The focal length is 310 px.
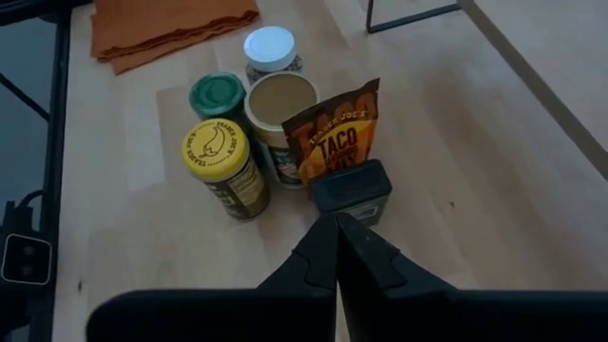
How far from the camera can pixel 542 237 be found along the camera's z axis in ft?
0.937

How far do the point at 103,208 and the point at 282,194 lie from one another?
0.198 m

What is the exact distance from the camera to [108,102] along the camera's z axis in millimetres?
400

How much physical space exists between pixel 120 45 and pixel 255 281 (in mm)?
381

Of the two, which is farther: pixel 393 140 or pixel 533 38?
pixel 393 140

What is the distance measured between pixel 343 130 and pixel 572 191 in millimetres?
246

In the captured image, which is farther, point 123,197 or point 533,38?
point 123,197

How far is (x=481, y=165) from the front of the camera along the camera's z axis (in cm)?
32.2

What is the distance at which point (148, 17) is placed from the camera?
0.451 metres

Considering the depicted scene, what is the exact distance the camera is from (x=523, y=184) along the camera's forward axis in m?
0.309

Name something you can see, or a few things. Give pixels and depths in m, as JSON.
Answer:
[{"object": "taco packet", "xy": [332, 142], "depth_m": 0.253}, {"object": "white-lid jar", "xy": [269, 47], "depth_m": 0.269}, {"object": "green-lid jar", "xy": [218, 95], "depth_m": 0.249}, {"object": "tan-lid jar", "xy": [283, 98], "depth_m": 0.240}, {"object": "dark tin", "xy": [353, 188], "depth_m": 0.233}, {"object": "yellow-lid jar", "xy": [218, 150], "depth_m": 0.223}]

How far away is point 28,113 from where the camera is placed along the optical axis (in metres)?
0.403

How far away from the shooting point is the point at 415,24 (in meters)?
0.422

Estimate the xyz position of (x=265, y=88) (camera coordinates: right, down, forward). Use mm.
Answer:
(-32, -66, 244)

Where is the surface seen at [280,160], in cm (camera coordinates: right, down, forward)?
(-2.2, -1.0, 26.3)

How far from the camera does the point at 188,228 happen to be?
12.41 inches

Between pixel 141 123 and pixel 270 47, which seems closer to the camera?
pixel 270 47

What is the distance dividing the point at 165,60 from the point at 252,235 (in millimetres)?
287
